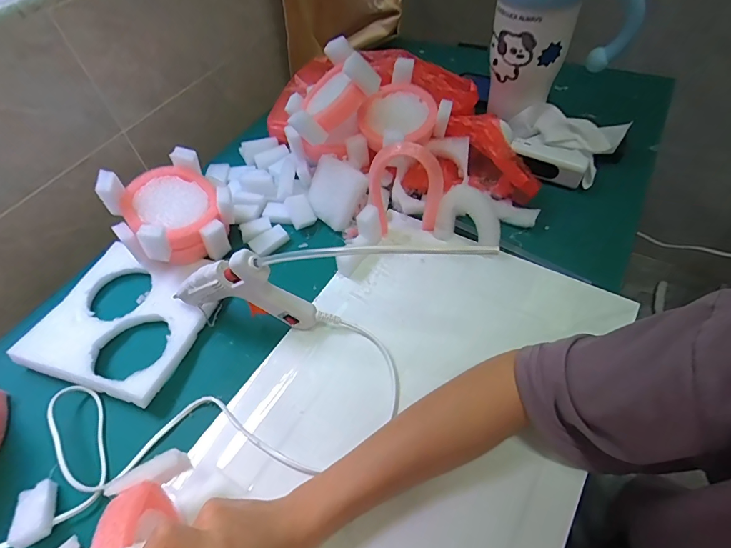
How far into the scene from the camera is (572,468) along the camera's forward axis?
33.6 centimetres

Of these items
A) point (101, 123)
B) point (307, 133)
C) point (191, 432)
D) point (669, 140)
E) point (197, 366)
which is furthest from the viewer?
point (669, 140)

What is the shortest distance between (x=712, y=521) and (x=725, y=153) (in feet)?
4.165

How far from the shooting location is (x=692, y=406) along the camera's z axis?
23.4 centimetres

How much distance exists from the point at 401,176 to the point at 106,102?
45.0 centimetres

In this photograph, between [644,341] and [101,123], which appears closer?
[644,341]

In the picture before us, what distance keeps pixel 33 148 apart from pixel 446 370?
0.601 meters

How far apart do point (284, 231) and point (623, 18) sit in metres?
0.480

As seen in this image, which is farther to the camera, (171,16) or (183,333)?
(171,16)

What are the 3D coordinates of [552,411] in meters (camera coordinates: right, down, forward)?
(0.140, 0.103, 0.306)

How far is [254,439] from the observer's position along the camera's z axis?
1.209ft

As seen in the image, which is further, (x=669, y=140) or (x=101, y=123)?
(x=669, y=140)

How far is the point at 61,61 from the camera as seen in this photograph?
20.97 inches

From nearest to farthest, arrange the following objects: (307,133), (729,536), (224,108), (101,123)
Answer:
(729,536) → (307,133) → (101,123) → (224,108)

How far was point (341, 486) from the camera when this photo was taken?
0.307m

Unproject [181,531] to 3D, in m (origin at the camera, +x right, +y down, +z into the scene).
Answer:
(-0.109, 0.153, 0.240)

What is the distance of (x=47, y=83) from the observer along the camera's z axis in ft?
1.737

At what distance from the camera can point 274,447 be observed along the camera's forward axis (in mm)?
364

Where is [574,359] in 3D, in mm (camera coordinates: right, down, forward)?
(151, 62, 295)

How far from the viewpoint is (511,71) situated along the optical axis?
1.693ft

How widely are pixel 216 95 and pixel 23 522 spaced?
0.677 meters

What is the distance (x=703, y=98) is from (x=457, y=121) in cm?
84.5

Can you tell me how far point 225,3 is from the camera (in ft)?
2.299
